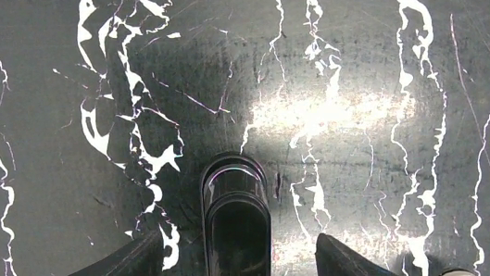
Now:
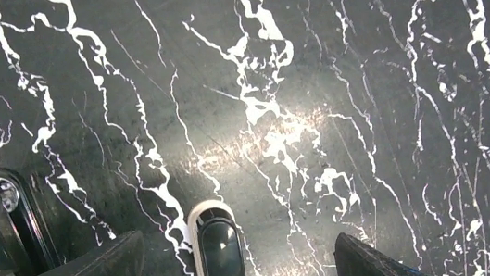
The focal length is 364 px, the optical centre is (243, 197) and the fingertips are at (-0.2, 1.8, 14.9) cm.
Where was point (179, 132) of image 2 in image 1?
[470, 180]
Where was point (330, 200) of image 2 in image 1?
out of view
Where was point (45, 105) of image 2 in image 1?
[329, 89]
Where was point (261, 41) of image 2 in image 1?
out of view
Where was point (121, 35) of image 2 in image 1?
[460, 24]
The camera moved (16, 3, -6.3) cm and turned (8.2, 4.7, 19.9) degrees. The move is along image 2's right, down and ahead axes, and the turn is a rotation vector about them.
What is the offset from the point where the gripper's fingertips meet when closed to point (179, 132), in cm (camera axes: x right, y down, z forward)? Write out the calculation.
Match in image 1: (470, 180)
Lens distortion: small
Corrected for the turn = (470, 180) rotated by (-8.2, -4.7, -19.9) degrees = (419, 163)
Parallax in x = 419 - 179 = 240 px
Pixels from centre = 419 - 243 = 176 px
Depth = (focal length * move right - pixels from centre * move ahead) / parallax = (364 * 16 - 176 * (-6.3)) / 240 = (5824 - (-1108.8)) / 240 = 6932.8 / 240 = 28.9 cm
Right of the camera = (x - centre x) * depth / focal length = (179 - 243) * 28.9 / 364 = -5.1 cm
Down from the camera = (y - centre y) * depth / focal length = (132 - 197) * 28.9 / 364 = -5.2 cm
Offset = (right, down, depth) - fingertips = (-5.1, -5.2, 28.9) - (-0.2, 1.8, 14.9) = (-4.9, -7.0, 14.0) cm
If I closed now, would that point be between the fingertips? no
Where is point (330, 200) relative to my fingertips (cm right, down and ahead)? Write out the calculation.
Match in image 1: out of view, so can't triangulate
Depth: about 31.0 cm
Right of the camera = (x - centre x) * depth / focal length = (330 - 243) * 31.0 / 364 = 7.4 cm
Down from the camera = (y - centre y) * depth / focal length = (200 - 197) * 31.0 / 364 = 0.3 cm
Offset = (right, down, depth) - fingertips = (7.4, 0.3, 31.0) - (-0.2, 1.8, 14.9) = (7.6, -1.5, 16.1) cm
If I closed now, would that point be between the fingertips? no
